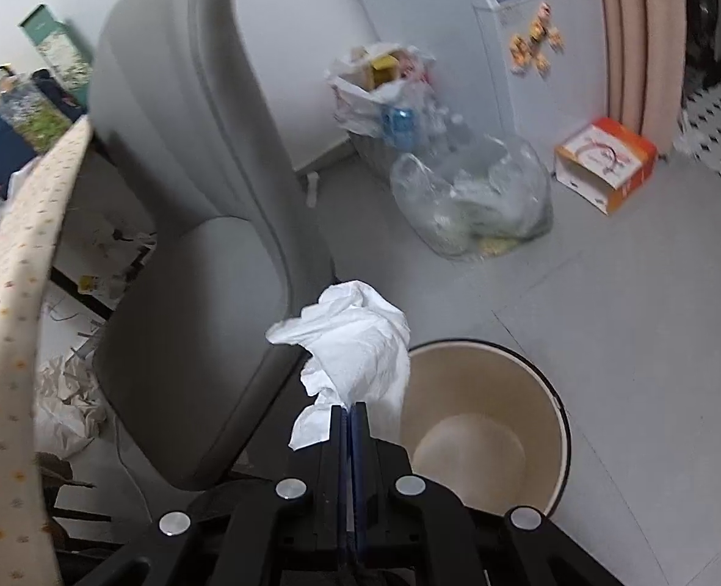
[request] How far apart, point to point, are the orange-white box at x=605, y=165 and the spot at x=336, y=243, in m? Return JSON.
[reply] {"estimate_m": 0.814}
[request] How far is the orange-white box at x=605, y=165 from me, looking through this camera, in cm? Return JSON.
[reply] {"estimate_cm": 79.2}
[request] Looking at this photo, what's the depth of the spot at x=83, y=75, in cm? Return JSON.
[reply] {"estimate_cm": 64.9}
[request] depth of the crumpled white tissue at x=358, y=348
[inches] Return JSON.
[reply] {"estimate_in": 5.5}
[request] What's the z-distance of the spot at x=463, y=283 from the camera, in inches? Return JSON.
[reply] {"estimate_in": 35.4}
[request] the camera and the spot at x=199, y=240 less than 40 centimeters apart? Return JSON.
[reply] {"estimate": false}
